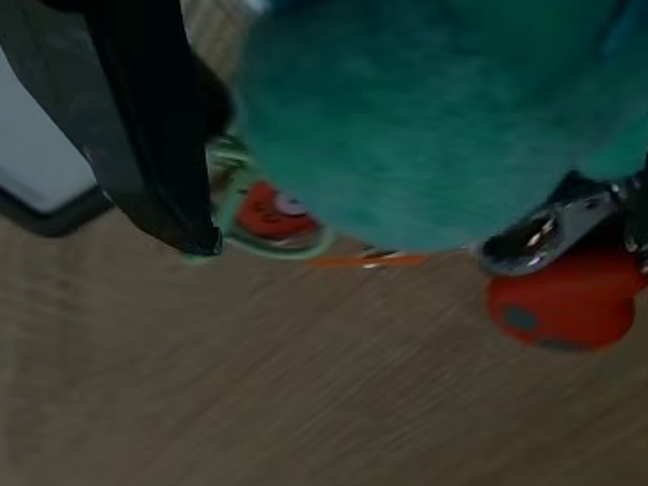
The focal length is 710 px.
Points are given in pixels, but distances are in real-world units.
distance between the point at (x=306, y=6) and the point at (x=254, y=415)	20.0 centimeters
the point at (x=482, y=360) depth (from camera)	25.0 centimeters
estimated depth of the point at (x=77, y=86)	7.3 centimeters
